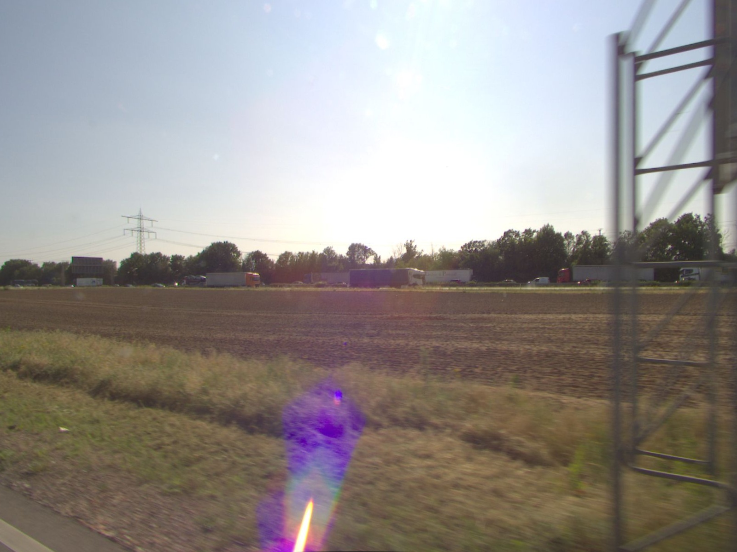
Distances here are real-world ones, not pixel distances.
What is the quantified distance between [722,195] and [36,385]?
9064mm

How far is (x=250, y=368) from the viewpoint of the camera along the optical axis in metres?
7.63

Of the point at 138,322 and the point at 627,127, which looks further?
the point at 138,322

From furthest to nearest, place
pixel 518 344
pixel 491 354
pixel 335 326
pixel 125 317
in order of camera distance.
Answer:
pixel 125 317 > pixel 335 326 > pixel 518 344 > pixel 491 354

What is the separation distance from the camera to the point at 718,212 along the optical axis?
333cm

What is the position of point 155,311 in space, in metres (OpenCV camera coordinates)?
(-16.83, 2.67, 35.16)

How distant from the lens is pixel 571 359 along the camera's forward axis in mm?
9974

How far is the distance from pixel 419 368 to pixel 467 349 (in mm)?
2672

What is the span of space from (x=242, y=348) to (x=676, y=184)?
40.5 ft

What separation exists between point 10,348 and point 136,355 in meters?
3.19

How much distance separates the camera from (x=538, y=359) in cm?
1017

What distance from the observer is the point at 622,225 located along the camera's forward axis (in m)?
2.30

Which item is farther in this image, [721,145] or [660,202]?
[721,145]

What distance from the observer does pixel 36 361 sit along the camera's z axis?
26.7ft

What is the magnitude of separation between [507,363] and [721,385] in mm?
3594

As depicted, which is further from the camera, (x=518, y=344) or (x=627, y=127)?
(x=518, y=344)

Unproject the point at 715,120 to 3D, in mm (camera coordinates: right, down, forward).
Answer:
(1602, -694, 2162)

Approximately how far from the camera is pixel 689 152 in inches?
85.1

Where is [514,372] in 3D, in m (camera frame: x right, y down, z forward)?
(2.83, 1.80, 8.84)

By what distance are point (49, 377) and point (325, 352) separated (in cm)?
624

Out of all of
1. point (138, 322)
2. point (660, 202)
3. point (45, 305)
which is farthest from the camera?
point (45, 305)

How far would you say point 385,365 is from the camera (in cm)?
991

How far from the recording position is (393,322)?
20.9m
